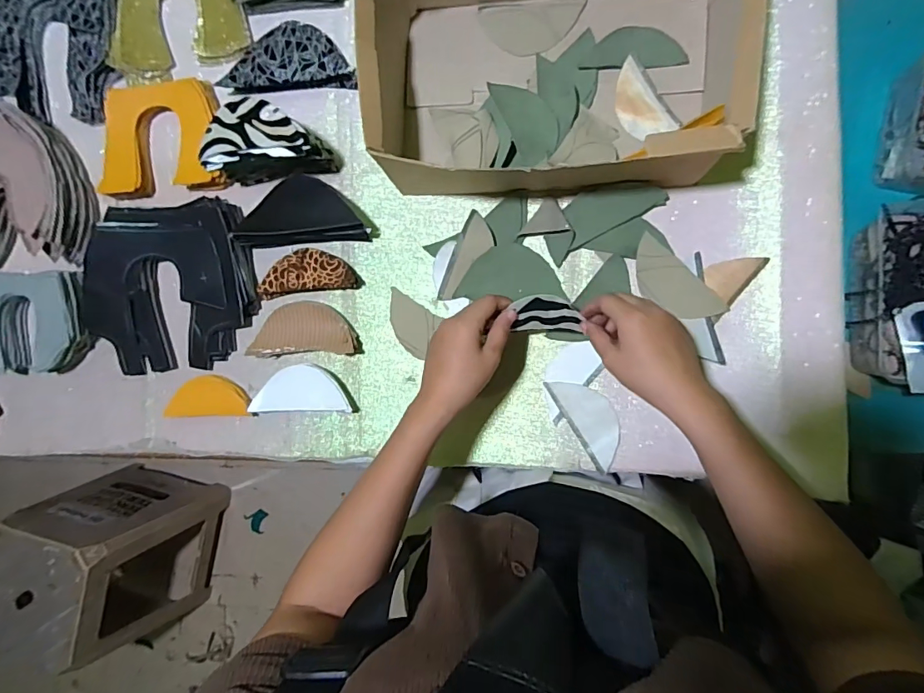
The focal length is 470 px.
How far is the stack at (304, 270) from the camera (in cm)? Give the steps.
Endpoints: (257, 288), (360, 276)
True size ~ 11.9 cm
Apparent size = sqrt((360 - 257)**2 + (288 - 276)**2) = 104 px
Depth = focal length * true size / apparent size = 470 * 11.9 / 104 = 53.8 cm
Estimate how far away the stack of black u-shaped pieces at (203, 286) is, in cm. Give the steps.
Endpoints: (81, 299), (259, 299)
True size ~ 20.9 cm
Apparent size = 259 - 81 = 178 px
Depth = focal length * true size / apparent size = 470 * 20.9 / 178 = 55.2 cm
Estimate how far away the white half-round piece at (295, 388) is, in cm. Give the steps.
Endpoints: (247, 408), (356, 407)
True size ~ 12.3 cm
Apparent size = sqrt((356 - 247)**2 + (408 - 407)**2) = 109 px
Depth = focal length * true size / apparent size = 470 * 12.3 / 109 = 53.0 cm
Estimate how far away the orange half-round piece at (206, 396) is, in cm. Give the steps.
Endpoints: (167, 404), (249, 402)
True size ~ 9.8 cm
Apparent size = sqrt((249 - 167)**2 + (404 - 402)**2) = 82 px
Depth = focal length * true size / apparent size = 470 * 9.8 / 82 = 56.2 cm
